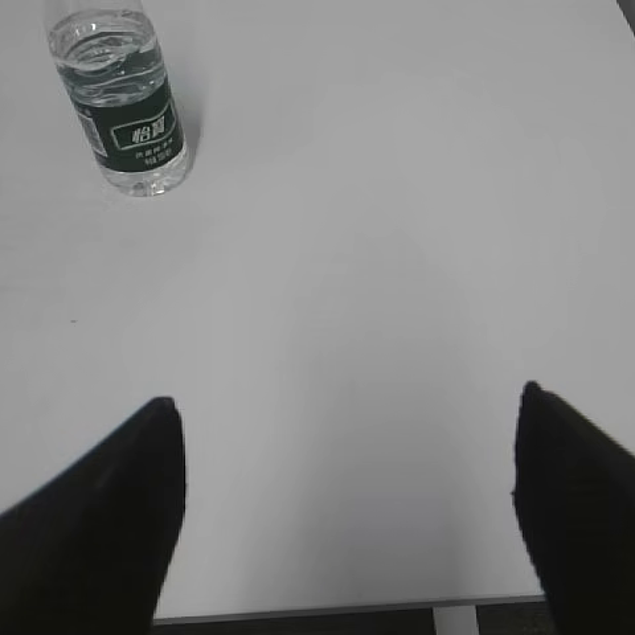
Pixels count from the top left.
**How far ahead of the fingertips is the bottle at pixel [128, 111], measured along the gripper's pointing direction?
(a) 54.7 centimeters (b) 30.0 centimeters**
(b)

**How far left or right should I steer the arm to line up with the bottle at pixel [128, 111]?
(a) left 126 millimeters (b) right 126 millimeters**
(a)

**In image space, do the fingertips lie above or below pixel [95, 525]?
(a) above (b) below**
(a)

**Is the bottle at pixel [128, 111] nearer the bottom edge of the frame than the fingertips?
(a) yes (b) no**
(b)

